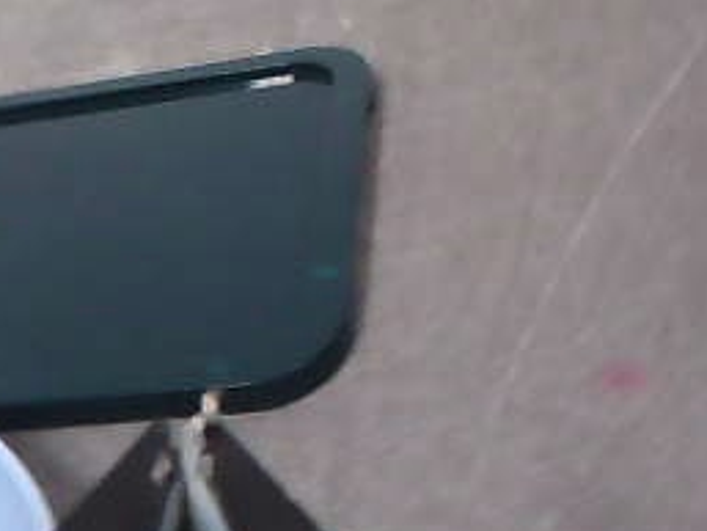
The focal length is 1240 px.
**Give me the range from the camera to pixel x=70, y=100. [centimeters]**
42.9

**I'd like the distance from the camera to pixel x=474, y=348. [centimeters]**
30.8

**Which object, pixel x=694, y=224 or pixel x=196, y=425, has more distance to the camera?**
pixel x=694, y=224

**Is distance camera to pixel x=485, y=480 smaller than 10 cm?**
No.

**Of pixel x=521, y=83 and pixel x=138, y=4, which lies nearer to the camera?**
pixel x=521, y=83

